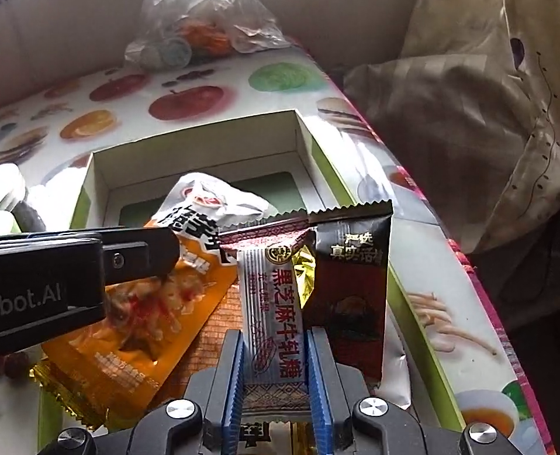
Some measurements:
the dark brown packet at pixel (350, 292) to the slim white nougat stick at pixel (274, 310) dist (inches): 1.0
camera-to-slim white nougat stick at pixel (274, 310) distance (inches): 4.5
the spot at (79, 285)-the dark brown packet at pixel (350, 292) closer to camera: spot at (79, 285)
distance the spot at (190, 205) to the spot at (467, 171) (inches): 17.3
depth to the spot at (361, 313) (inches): 4.6
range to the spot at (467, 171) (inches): 18.4
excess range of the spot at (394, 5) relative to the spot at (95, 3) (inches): 3.3
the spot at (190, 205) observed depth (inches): 6.6
